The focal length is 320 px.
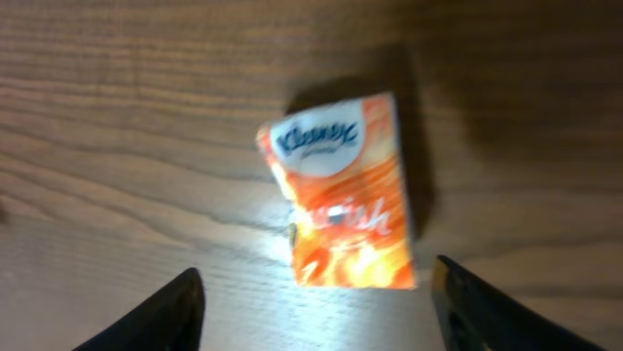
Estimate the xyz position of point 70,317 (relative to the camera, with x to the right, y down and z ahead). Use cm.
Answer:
(-17.4, 10.5, 22.9)

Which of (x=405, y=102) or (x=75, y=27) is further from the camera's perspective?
(x=75, y=27)

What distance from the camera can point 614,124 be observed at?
116 mm

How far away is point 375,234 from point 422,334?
8.0 cm

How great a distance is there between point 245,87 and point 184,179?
0.062 m

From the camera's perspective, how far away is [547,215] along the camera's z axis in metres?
0.130

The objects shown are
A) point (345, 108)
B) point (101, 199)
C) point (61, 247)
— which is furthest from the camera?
point (61, 247)

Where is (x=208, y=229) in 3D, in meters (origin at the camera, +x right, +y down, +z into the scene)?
(-0.056, 0.031, 0.176)

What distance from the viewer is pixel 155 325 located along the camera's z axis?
63 mm

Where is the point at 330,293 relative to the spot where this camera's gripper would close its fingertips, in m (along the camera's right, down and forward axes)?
(0.012, 0.028, 0.072)

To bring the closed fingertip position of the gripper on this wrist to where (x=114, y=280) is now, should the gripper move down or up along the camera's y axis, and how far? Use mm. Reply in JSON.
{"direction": "down", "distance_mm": 35}

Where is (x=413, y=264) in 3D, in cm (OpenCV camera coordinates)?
(4.0, 3.5, 12.2)

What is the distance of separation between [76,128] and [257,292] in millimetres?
142

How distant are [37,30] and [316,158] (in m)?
0.178

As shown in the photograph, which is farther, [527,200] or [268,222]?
[268,222]

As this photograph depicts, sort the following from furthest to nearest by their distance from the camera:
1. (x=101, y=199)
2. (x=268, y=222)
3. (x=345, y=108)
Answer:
(x=101, y=199) → (x=268, y=222) → (x=345, y=108)

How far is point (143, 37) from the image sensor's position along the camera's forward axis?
0.514 ft

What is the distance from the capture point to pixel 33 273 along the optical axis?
0.227 m

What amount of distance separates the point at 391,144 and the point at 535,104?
61 millimetres

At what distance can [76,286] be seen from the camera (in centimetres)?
21.9

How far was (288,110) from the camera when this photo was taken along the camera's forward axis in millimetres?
147

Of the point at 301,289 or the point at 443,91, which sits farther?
the point at 301,289

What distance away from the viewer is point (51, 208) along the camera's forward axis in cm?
20.5

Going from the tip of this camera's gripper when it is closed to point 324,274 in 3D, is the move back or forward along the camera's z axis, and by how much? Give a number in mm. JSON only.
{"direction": "forward", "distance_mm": 32}

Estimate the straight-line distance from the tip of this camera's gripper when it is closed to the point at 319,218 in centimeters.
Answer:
3.2

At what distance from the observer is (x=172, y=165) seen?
0.171m

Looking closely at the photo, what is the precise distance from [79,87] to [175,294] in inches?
6.32
